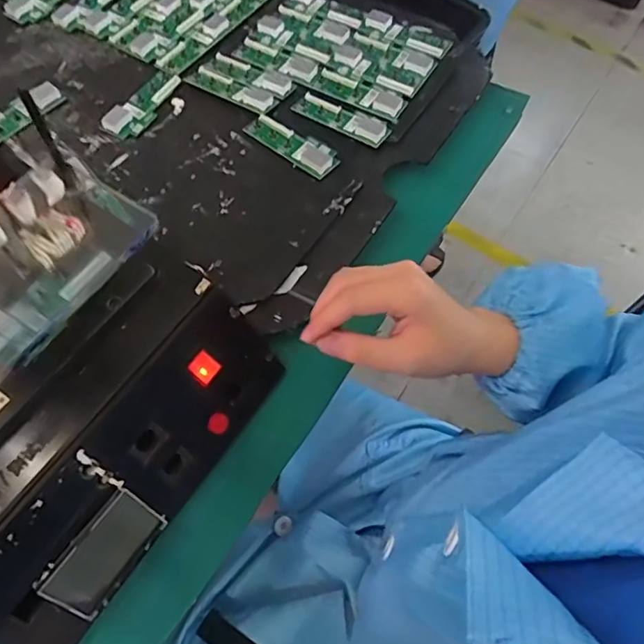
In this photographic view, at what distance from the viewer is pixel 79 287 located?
0.347 metres

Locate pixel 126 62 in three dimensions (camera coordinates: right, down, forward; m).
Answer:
(-0.213, -0.282, 0.568)

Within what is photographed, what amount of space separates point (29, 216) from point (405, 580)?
308mm

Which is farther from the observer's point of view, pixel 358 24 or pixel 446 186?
pixel 358 24

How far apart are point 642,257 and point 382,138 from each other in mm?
1233

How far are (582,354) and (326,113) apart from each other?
33.8cm

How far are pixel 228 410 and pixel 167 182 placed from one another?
0.235 metres

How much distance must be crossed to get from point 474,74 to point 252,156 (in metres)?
0.260

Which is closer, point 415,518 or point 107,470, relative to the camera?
point 107,470

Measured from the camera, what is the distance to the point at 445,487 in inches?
14.41

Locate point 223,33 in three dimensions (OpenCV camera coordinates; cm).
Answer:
(-11.0, -32.3, 58.9)

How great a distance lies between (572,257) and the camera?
150.2 centimetres

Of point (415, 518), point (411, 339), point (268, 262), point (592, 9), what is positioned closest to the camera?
point (411, 339)

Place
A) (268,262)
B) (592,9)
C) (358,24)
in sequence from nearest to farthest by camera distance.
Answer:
(268,262) < (358,24) < (592,9)

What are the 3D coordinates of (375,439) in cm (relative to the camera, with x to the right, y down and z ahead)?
(6.1, 13.4, 61.4)

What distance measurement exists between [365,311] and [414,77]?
0.347 m

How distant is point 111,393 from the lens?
339mm

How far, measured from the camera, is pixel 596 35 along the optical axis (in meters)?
1.830

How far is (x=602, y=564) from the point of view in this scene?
208 mm

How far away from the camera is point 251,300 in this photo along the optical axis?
438mm

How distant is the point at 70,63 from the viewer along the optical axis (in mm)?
568

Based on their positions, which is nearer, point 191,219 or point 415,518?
point 415,518

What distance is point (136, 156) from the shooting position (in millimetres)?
506
